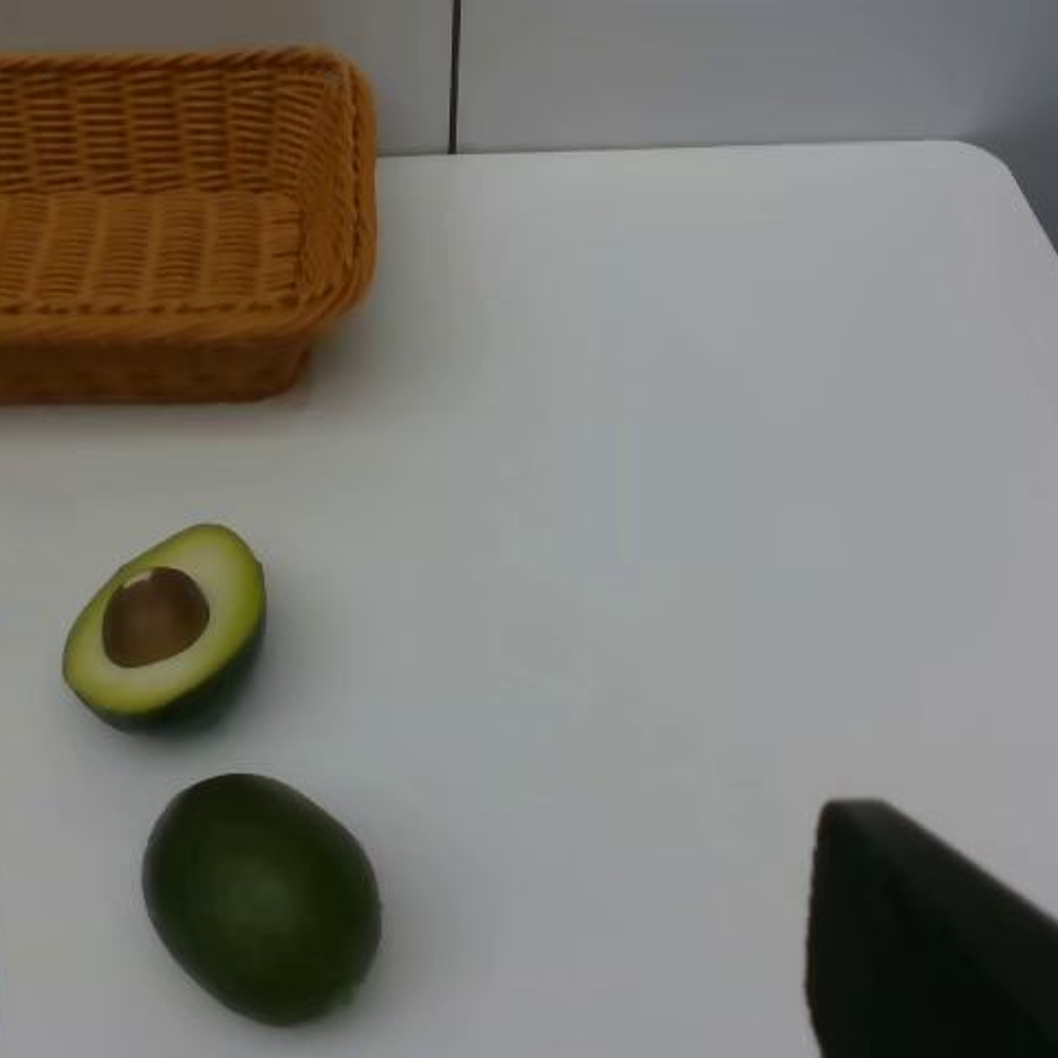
**Could you tell me the width of the halved avocado at <166, 640>?
(A) 12.9 centimetres
(B) 4.4 centimetres
(C) 7.5 centimetres**
C

**Do you think the tan basket or the halved avocado at <166, 640> is closer to the camera?
(A) the halved avocado
(B) the tan basket**
A

